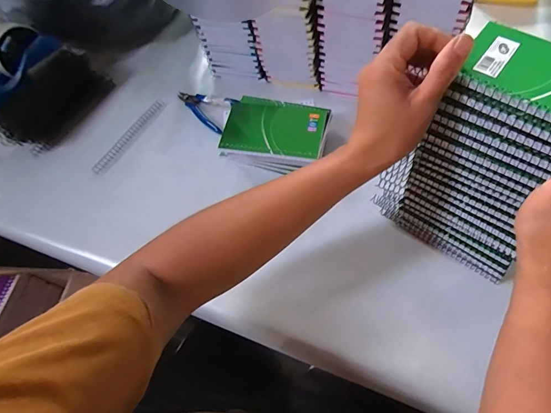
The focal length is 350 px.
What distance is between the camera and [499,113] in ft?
0.83

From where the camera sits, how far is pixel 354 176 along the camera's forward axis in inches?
11.47

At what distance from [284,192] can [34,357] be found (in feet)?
0.63

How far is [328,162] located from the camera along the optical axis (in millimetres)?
296

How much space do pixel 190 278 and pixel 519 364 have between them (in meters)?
0.26

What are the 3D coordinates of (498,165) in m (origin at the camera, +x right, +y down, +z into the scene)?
(0.187, -0.034, 0.279)

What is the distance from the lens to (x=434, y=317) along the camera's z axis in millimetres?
380

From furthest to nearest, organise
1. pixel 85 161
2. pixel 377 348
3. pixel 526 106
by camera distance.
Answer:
pixel 85 161 > pixel 377 348 > pixel 526 106

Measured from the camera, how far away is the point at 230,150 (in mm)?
469

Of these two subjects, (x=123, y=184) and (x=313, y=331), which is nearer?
(x=313, y=331)

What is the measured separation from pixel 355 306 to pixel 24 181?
1.649 ft

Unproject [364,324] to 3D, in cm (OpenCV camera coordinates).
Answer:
(10.2, 13.5, 39.5)

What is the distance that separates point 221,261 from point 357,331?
190mm

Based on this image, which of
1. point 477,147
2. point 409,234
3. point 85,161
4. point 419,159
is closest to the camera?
point 477,147

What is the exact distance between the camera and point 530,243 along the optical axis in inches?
9.45

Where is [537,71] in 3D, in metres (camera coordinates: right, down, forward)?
(0.202, -0.104, 0.254)

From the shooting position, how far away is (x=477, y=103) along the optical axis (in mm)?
260

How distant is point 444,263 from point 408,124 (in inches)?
8.14

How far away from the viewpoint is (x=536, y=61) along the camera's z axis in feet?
0.86

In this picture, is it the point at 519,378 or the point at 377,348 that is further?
the point at 377,348

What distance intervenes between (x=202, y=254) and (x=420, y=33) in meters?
0.24

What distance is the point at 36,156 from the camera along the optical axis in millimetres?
574

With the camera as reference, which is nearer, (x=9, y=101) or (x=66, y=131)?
(x=9, y=101)
